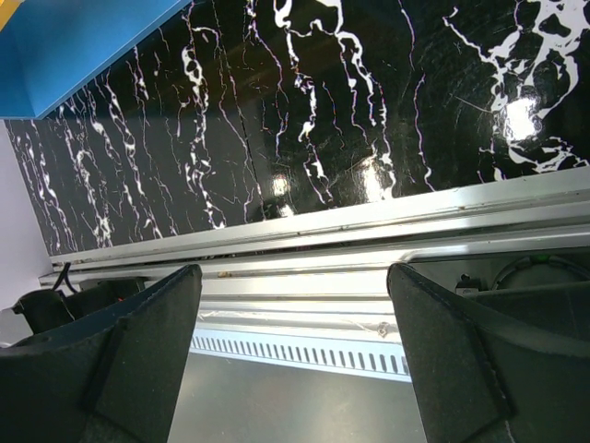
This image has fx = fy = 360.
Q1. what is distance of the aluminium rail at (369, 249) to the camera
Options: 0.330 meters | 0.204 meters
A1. 0.330 meters

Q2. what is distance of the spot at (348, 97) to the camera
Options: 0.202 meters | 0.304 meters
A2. 0.304 meters

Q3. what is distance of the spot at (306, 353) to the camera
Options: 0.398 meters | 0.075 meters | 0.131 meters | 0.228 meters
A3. 0.398 meters

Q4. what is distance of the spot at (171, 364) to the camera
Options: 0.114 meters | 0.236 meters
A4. 0.114 meters

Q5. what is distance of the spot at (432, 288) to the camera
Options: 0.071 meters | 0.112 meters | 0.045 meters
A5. 0.112 meters

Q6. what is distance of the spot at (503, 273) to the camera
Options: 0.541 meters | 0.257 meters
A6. 0.257 meters

